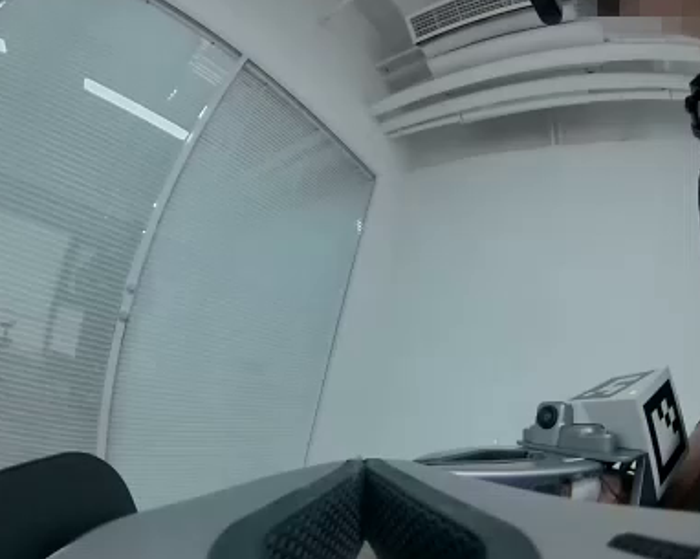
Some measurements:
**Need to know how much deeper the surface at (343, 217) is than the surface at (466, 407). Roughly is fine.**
by 0.5 m

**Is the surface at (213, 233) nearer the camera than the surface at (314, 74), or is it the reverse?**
The surface at (213, 233) is closer.

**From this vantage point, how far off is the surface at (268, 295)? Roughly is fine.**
1.4 m from the camera.

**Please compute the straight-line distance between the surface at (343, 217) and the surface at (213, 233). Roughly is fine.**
Straight line: 0.8 m.

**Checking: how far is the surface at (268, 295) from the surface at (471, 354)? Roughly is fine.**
It's about 1.1 m.

